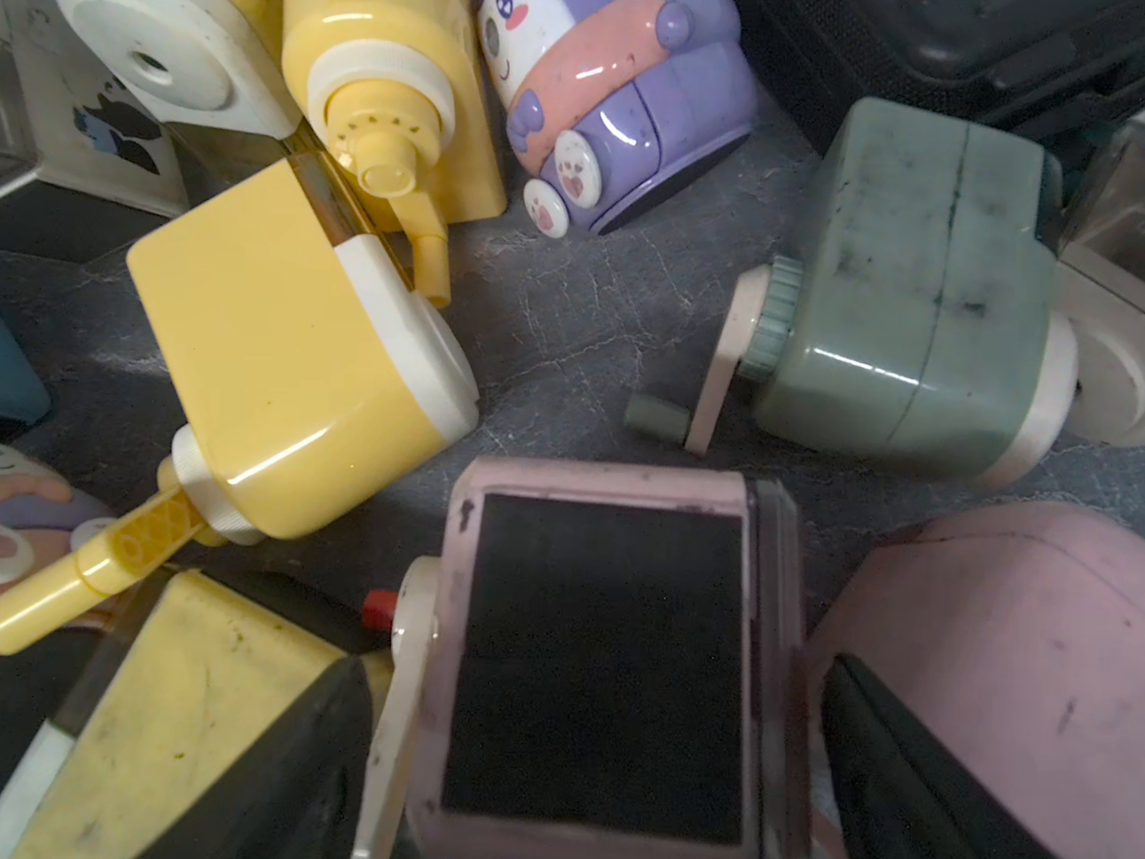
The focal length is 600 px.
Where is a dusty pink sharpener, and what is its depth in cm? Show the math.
Position in the image: (598, 658)
Edge pixels: (428, 641), (804, 700)
Apparent span = sqrt((804 - 428)^2 + (700 - 641)^2) = 381 px
Real span ≈ 5.8 cm
Distance from the camera = focal length * real span / apparent span = 600 * 5.8 / 381 = 9.1 cm
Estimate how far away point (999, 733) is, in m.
0.094
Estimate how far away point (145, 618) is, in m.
0.132
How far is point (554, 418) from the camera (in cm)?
19.2
